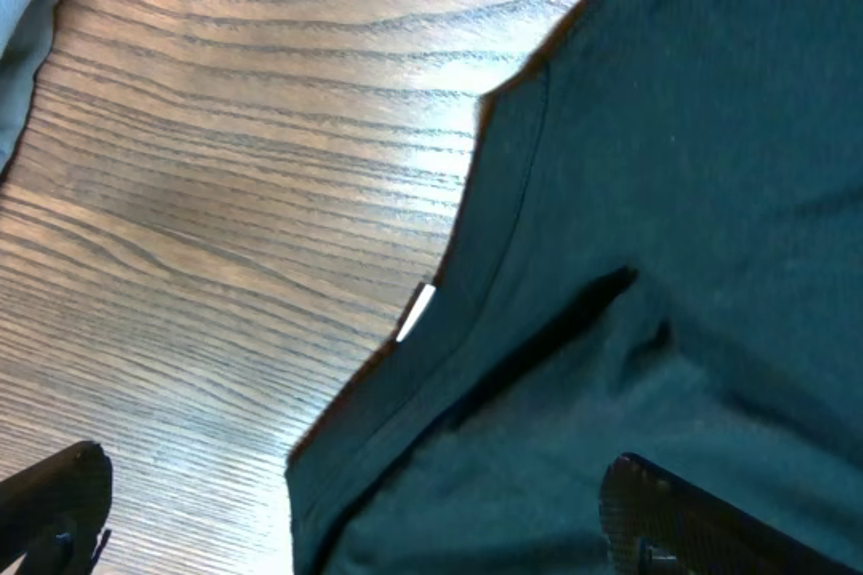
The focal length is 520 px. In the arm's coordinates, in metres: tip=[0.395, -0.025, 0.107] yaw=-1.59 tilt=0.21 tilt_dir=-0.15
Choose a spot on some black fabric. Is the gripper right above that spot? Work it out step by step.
Black fabric: pixel (643, 326)
Spot straight below the gripper: (350, 303)
Gap right in the picture ≈ 0.119 m
Gap up in the picture ≈ -0.008 m
Picture right, in the arm's axes = (cos(yaw), sin(yaw)) = (cos(-1.59), sin(-1.59)) = (-0.019, -1.000)
Picture up, in the arm's axes = (-sin(yaw), cos(yaw)) = (1.000, -0.019)
Move = gap right * picture right + gap up * picture up = 0.119 * (-0.019, -1.000) + (-0.008) * (1.000, -0.019) = (-0.010, -0.119) m
New position = tip + move = (0.395, -0.025) + (-0.010, -0.119) = (0.385, -0.144) m
Distance to move = sqrt((-0.010)^2 + (-0.119)^2) = 0.119 m
Lined up (within 0.02 m)? 0.119 >= 0.02, so no
